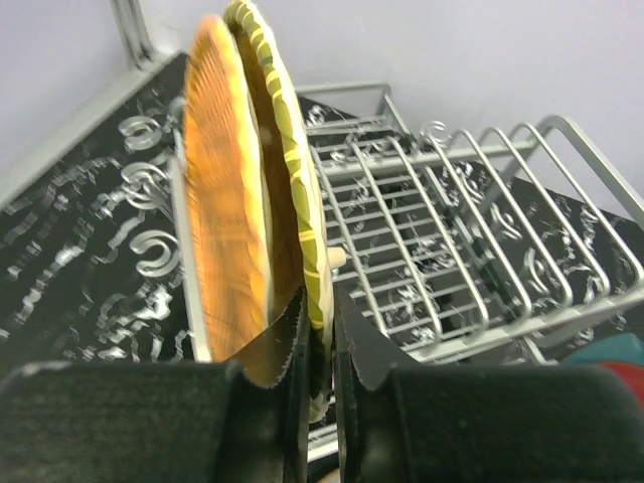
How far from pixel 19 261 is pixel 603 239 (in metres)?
0.763

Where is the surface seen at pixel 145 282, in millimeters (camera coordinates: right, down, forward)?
(-204, 41, 443)

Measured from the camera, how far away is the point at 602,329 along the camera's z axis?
1.612 feet

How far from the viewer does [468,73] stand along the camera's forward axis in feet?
1.713

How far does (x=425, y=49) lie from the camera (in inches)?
20.43

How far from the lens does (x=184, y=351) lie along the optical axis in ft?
1.341

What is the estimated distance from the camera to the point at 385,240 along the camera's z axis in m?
0.519

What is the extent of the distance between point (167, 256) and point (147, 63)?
0.405 meters

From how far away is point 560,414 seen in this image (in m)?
0.031

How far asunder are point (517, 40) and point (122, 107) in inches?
21.62

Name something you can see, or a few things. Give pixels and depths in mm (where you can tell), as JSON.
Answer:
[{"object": "upright yellow-green plate", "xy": [294, 162], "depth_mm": 112}, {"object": "orange woven plate", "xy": [222, 201]}]

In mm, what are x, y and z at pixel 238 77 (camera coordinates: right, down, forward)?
(-29, -55, 129)

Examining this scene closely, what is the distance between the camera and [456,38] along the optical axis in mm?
494

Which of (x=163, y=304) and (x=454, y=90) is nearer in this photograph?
(x=163, y=304)

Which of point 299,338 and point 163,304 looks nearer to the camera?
point 299,338

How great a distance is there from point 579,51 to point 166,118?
0.551 metres

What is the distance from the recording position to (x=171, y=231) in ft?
1.581

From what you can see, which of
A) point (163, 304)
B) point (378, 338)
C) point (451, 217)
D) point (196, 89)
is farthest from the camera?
point (451, 217)
